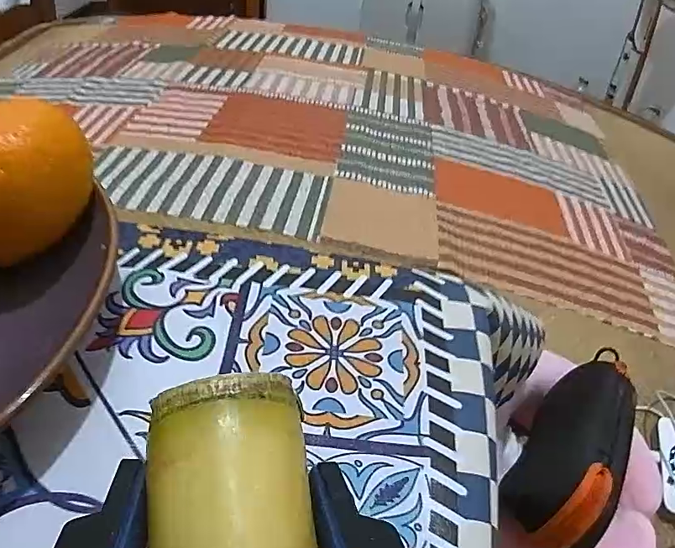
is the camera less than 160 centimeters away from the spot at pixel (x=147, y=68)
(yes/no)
yes
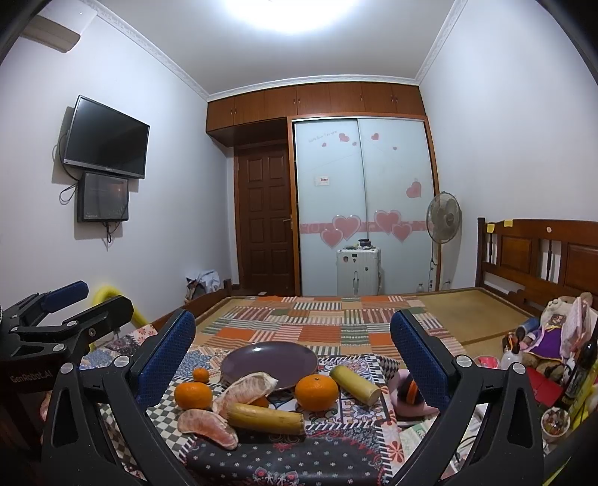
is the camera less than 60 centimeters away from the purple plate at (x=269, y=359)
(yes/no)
yes
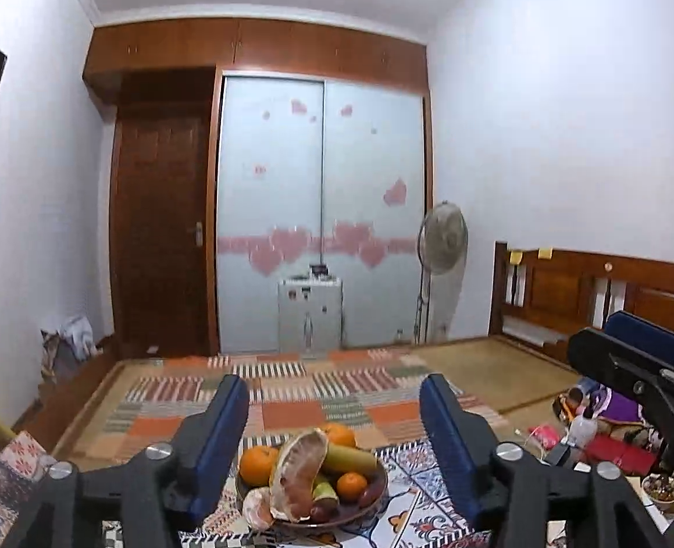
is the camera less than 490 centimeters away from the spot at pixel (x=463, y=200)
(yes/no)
yes
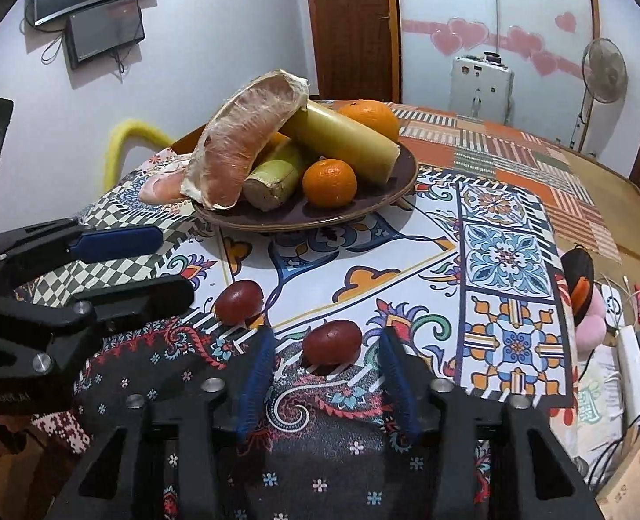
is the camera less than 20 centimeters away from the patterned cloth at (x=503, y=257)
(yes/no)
yes
